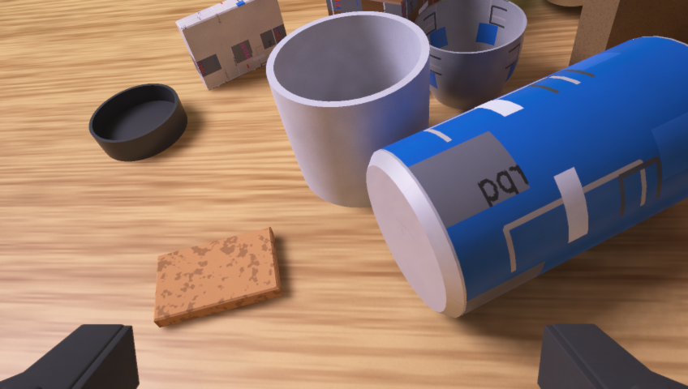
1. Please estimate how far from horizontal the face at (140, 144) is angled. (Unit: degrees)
89°
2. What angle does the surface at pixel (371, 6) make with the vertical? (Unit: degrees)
0°
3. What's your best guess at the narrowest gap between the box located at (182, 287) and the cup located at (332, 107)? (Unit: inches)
1 inch
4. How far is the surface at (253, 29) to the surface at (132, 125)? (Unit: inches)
4 inches
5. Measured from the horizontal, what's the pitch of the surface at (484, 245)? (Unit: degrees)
53°
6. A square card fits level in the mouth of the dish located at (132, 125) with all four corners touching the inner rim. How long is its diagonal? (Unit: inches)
2 inches
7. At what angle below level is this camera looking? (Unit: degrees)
48°
